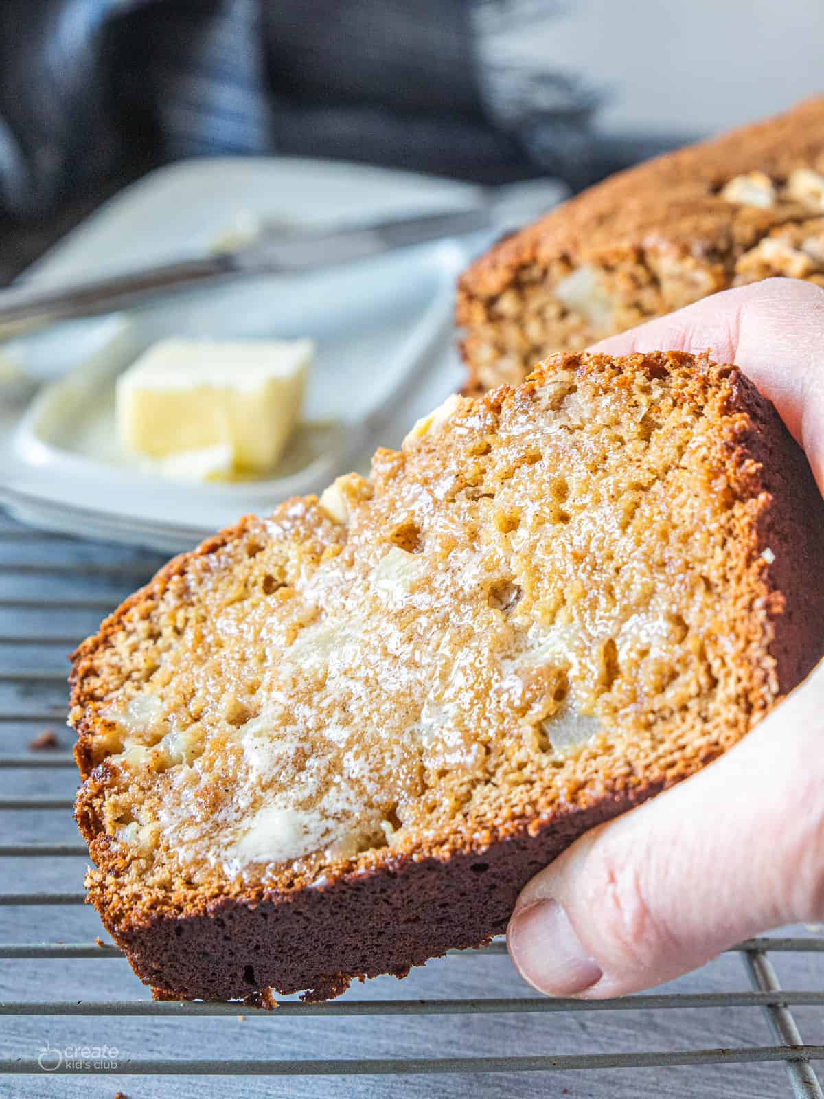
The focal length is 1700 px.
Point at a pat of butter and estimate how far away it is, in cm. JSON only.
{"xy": [213, 398], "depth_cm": 39.2}
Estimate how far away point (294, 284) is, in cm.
48.3
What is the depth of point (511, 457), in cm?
23.7
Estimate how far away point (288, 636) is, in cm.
24.3
